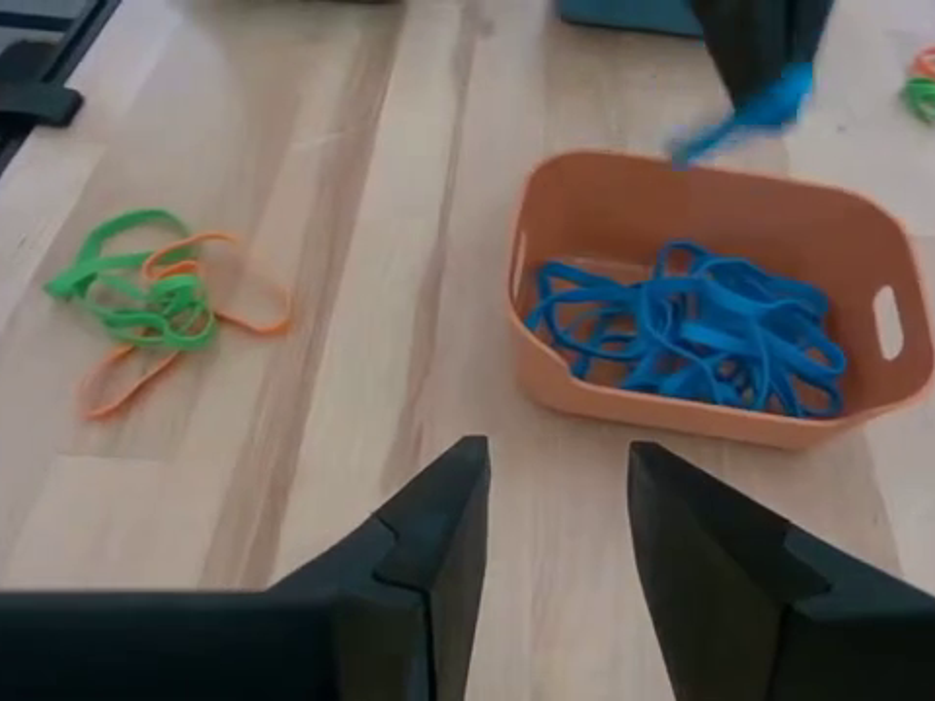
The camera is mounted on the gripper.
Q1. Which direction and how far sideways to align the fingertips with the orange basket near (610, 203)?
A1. My estimate is 3.7 centimeters to the right.

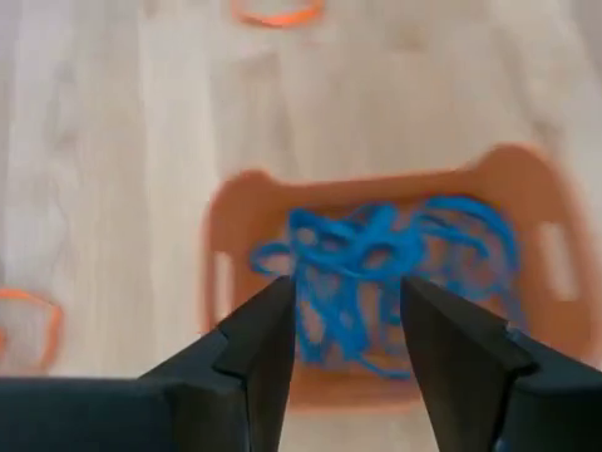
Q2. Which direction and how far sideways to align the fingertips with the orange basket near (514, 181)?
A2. My estimate is 8.3 centimeters to the right.

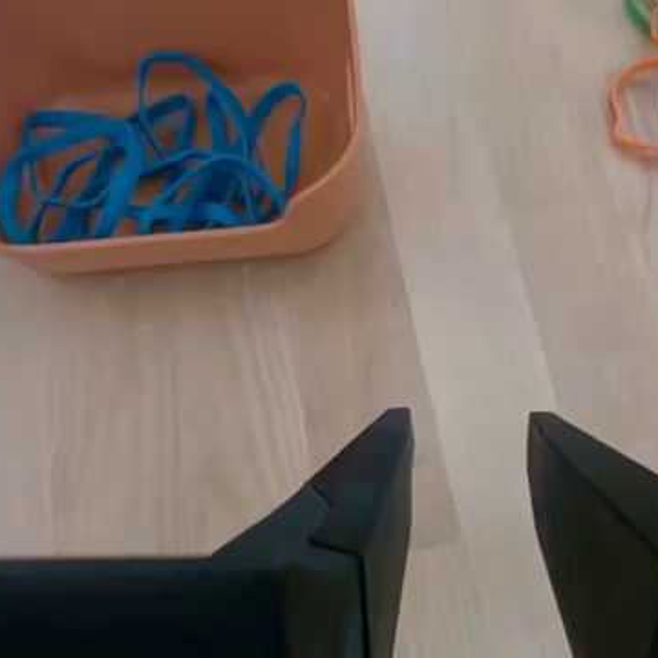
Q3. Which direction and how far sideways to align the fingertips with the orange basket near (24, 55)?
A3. My estimate is 16.6 centimeters to the left.

